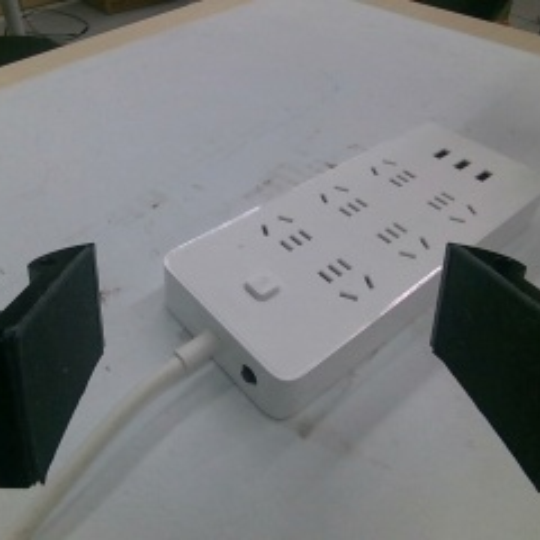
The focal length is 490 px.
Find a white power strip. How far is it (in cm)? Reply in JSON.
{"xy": [307, 280], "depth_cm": 21.8}
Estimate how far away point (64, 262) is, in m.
0.095
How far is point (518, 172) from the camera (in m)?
0.281
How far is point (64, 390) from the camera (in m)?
0.087
